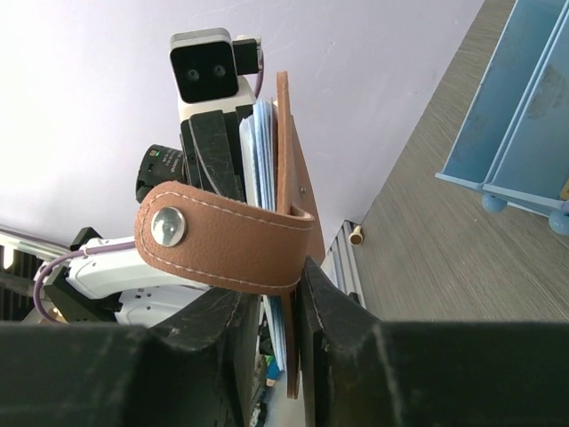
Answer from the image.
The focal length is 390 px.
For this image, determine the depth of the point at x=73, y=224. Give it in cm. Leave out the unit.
81.9
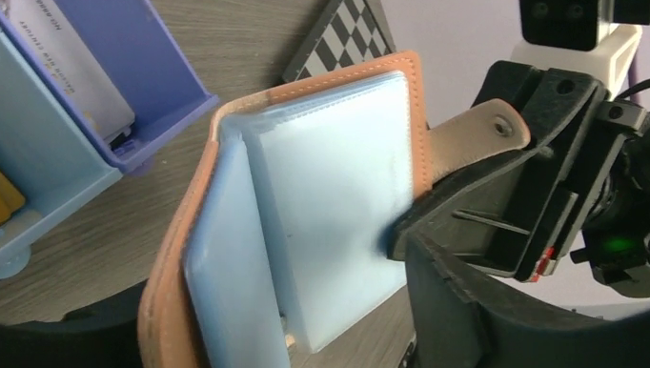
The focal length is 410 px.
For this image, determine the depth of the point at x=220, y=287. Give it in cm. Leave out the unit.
8.2
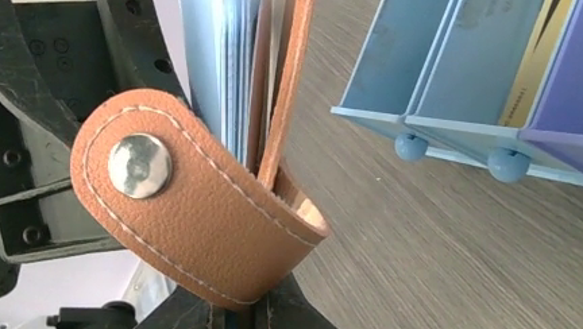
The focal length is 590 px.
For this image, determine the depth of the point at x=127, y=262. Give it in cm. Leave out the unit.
79.8
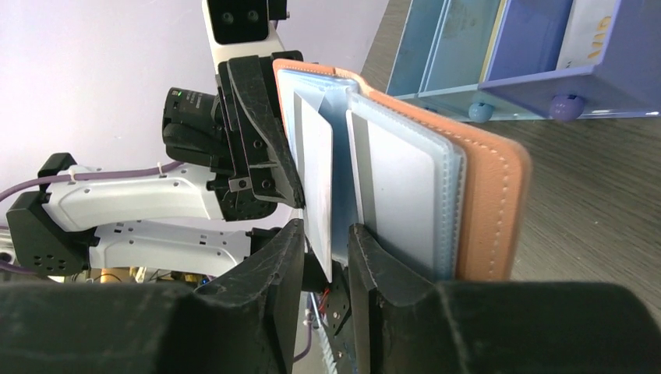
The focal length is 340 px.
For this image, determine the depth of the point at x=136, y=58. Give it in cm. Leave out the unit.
61.1
